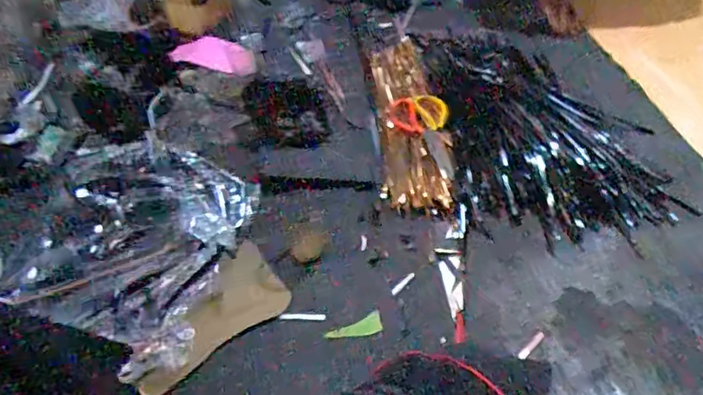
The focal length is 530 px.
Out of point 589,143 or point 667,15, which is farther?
point 667,15

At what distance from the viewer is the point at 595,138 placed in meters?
0.89

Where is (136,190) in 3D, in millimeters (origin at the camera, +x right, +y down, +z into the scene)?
(-305, -11, 820)

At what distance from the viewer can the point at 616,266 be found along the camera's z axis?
72.0 cm

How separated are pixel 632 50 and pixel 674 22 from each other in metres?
0.11

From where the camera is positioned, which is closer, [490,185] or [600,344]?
[600,344]

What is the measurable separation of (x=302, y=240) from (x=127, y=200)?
256mm

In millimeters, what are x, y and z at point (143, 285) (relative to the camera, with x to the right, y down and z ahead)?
(-279, 120, 777)

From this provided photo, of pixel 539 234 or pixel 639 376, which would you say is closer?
pixel 639 376

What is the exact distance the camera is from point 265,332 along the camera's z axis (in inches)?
29.03

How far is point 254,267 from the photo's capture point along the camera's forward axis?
0.80 metres

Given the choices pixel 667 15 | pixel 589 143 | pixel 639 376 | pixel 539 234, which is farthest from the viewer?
pixel 667 15

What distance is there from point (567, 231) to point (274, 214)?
444 mm

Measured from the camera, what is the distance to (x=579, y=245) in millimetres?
749

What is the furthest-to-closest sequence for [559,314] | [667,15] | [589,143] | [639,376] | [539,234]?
1. [667,15]
2. [589,143]
3. [539,234]
4. [559,314]
5. [639,376]

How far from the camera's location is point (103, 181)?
2.650 feet

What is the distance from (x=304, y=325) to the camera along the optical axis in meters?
0.74

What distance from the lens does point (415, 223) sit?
0.85 metres

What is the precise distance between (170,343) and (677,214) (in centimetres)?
75.6

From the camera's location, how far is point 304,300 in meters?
0.77

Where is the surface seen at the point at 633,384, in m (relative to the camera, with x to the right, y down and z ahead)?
(0.344, 0.228, 0.615)

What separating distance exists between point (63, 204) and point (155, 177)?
126 mm

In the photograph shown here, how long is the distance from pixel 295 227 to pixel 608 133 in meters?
0.57
